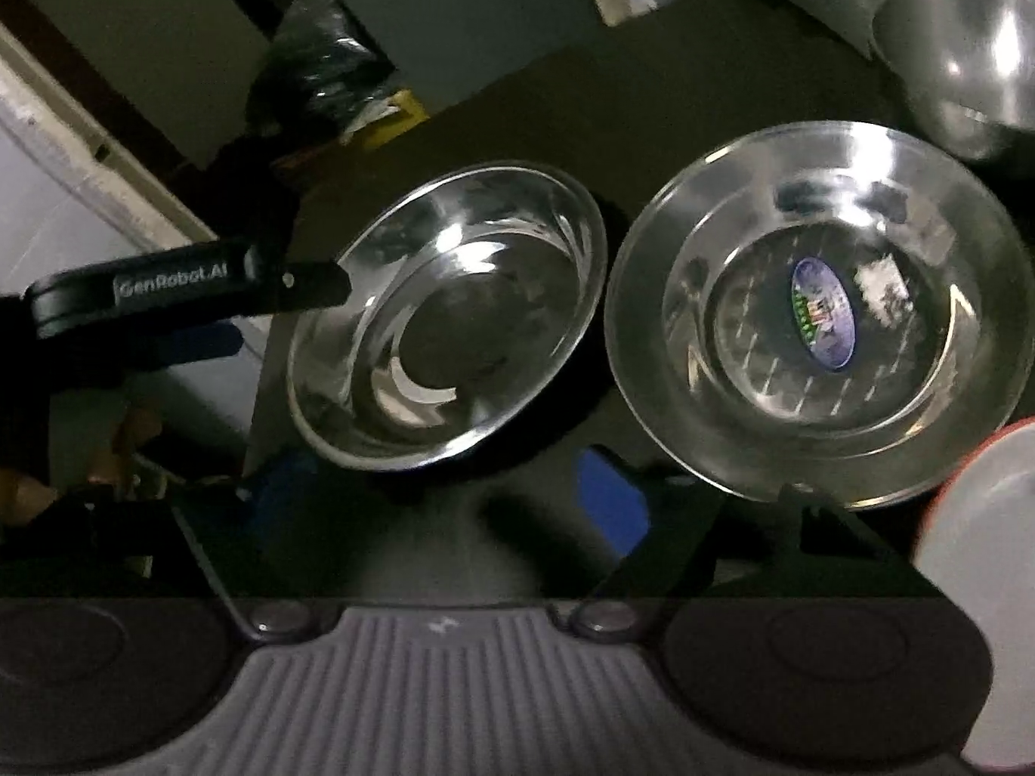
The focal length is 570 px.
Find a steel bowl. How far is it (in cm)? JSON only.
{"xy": [477, 279], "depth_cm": 27.0}
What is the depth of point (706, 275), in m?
0.196
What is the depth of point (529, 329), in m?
0.233
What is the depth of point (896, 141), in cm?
14.8
